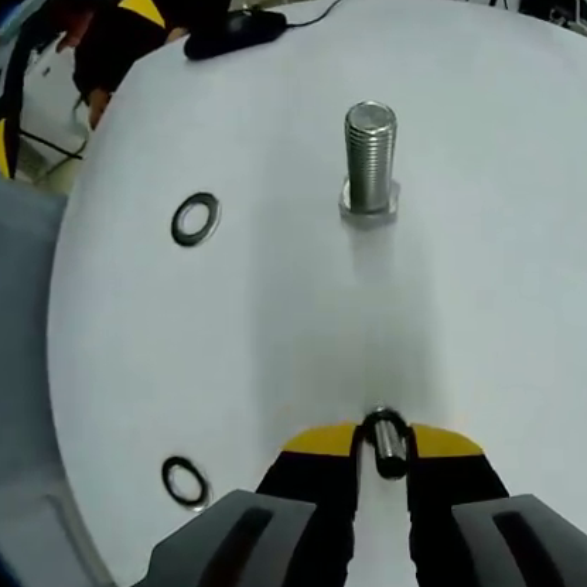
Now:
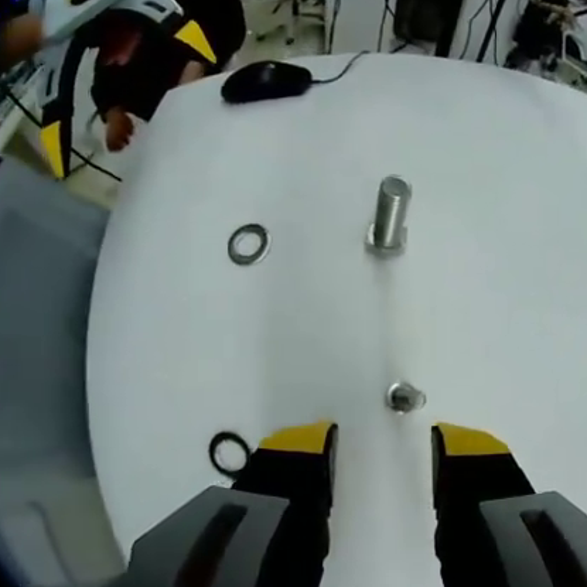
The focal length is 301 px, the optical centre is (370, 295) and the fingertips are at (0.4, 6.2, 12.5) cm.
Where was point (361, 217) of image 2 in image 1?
[338, 172]
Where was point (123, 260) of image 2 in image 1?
[82, 247]
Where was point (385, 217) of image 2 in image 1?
[362, 167]
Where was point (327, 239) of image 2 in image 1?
[293, 204]
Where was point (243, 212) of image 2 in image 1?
[200, 181]
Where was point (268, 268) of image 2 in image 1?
[220, 244]
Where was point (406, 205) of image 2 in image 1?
[391, 150]
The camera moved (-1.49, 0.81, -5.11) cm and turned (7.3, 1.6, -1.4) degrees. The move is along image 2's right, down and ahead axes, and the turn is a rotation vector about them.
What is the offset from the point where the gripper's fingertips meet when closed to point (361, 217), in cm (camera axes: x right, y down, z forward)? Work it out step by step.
Same point in image 1: (338, 172)
Lens distortion: small
With the camera's turn undone = (338, 172) rotated by (-7.3, -1.6, 1.4) degrees = (333, 214)
Disparity in x = 333 - 361 = -28 px
Pixels from centre = 333 - 370 = -37 px
Depth = (focal length × move right - pixels from centre × move ahead) / disparity = (301 × (-1.49) - (-37) × (-5.11)) / (-28) = (-448.49 - 189.07) / (-28) = -637.56 / (-28) = 22.8 cm
Right of the camera ≈ -0.7 cm
Down from the camera ≈ -6.1 cm
Offset = (right, down, depth) - fingertips = (-0.7, -6.1, 22.8) - (0.4, 6.2, 12.5) = (-1.1, -12.3, 10.3) cm
Between the fingers? no
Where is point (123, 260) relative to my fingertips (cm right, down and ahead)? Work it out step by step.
Same point in image 1: (82, 247)
Lens distortion: too large to triangulate
Estimated depth ≈ 20.4 cm
Right of the camera ≈ -22.5 cm
Down from the camera ≈ -3.1 cm
Offset = (right, down, depth) - fingertips = (-22.5, -3.1, 20.4) - (0.4, 6.2, 12.5) = (-22.9, -9.3, 7.9) cm
Between the fingers? no
